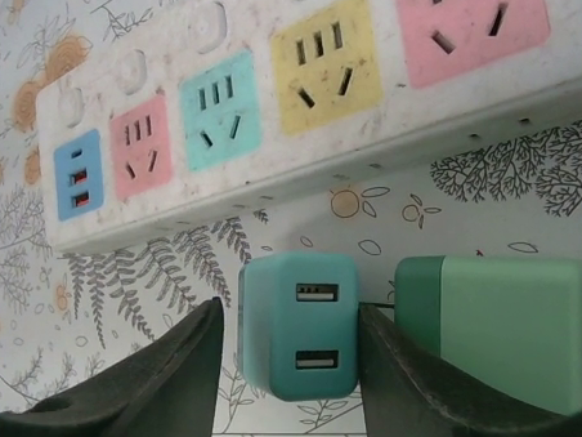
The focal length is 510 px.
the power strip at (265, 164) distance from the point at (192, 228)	6.9 cm
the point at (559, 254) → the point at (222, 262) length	12.5 cm
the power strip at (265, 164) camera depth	16.0 cm
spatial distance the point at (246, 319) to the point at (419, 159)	7.1 cm
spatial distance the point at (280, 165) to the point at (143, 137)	6.7 cm
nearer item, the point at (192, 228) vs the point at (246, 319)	The point at (246, 319)
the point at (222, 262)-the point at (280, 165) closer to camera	The point at (280, 165)
